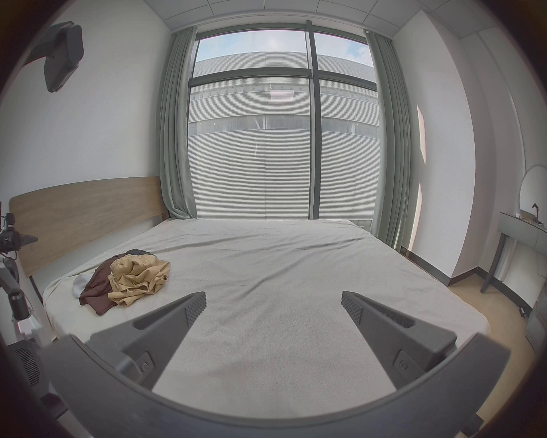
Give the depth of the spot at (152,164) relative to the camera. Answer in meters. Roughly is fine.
1.23 meters, roughly.
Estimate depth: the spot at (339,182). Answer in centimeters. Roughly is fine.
I'd estimate 143 centimeters.
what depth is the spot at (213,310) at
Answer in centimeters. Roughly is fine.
About 40 centimeters.
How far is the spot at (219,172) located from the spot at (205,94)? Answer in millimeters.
They're about 969 millimeters apart.
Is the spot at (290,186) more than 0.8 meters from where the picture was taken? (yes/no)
Yes
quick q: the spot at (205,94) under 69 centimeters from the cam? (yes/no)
No
